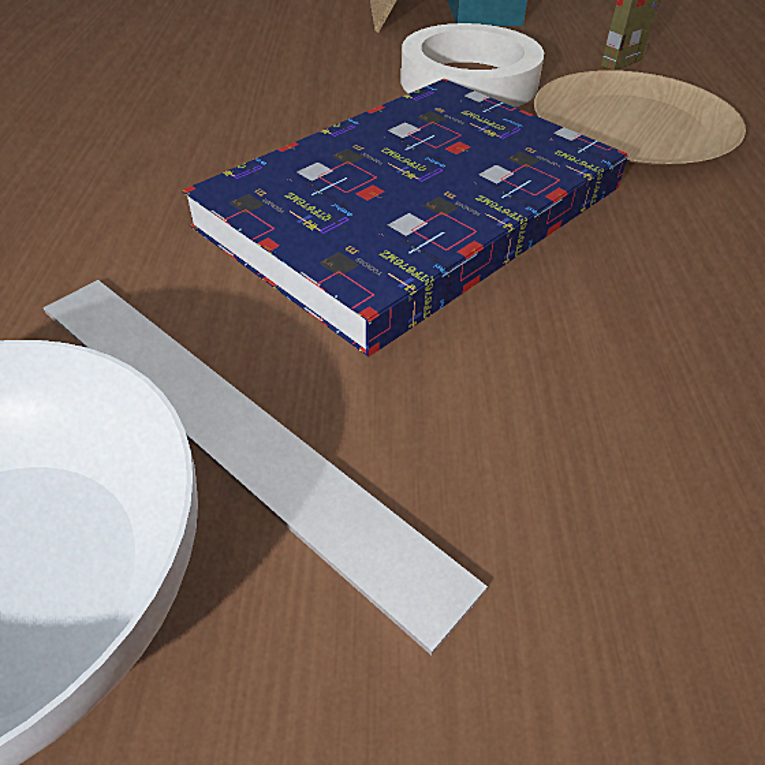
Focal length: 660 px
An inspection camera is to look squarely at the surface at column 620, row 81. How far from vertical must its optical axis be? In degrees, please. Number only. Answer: 25
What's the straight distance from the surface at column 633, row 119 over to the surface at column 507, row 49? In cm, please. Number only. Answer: 11.9
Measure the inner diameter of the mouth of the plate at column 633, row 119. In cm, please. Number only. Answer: 13.5
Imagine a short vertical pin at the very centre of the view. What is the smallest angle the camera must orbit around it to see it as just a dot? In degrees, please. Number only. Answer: 43
